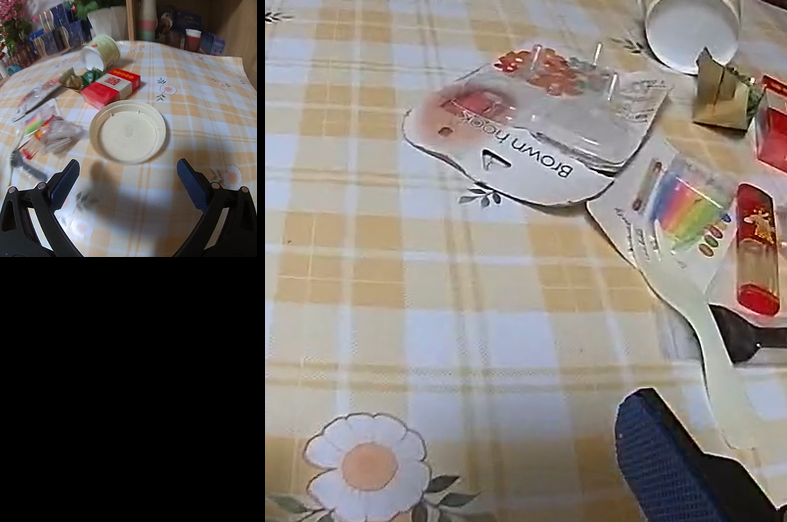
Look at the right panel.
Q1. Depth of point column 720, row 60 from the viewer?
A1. Estimated at 41.5 cm.

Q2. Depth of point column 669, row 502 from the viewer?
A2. Estimated at 9.4 cm.

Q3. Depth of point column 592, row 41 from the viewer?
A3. Estimated at 42.5 cm.

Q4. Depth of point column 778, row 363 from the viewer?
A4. Estimated at 25.5 cm.

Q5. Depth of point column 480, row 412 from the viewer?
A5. Estimated at 20.2 cm.

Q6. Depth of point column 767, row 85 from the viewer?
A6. Estimated at 40.3 cm.

